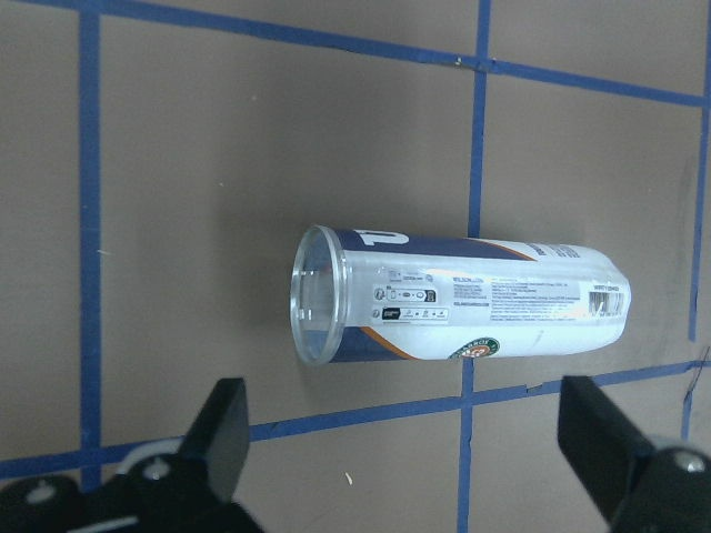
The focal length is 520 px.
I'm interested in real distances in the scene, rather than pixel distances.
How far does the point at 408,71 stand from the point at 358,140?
5.9 cm

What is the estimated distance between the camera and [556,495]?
416 mm

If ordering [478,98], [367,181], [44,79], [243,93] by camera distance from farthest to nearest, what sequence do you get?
[478,98] > [367,181] > [243,93] > [44,79]

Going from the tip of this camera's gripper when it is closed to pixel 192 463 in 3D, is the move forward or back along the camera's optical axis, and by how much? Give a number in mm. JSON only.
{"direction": "back", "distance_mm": 51}

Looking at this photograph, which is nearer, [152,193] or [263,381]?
[152,193]

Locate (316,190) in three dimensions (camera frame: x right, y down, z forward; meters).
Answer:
(-0.030, -0.046, 0.319)

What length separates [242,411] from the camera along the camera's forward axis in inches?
5.52

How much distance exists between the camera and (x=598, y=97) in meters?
0.406

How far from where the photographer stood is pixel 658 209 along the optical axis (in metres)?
0.441

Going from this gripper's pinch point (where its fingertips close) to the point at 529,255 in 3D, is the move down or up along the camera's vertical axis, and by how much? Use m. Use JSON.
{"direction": "up", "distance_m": 0.044}

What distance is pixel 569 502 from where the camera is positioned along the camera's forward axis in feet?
1.386

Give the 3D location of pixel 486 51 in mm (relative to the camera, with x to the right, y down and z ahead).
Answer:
(84, -148, 362)

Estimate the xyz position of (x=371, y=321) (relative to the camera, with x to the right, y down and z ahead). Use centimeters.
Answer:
(0.3, 2.9, 26.2)

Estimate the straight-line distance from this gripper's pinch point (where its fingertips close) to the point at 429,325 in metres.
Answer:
0.119

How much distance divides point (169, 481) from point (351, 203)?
247 mm

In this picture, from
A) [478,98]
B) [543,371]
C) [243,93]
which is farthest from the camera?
[543,371]

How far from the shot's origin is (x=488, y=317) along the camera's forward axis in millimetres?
287

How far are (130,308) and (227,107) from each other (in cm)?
12.4

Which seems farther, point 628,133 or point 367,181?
point 628,133

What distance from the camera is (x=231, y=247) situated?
30.1 cm

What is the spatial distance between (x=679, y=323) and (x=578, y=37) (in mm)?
263

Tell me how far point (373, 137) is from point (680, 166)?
29.2 centimetres

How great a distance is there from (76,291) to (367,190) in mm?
175

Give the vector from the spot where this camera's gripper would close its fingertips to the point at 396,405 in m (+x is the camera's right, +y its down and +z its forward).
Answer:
(0.010, 0.057, 0.192)

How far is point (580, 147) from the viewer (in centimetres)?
40.2

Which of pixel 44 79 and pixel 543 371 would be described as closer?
pixel 44 79

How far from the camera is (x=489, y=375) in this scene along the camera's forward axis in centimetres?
38.1
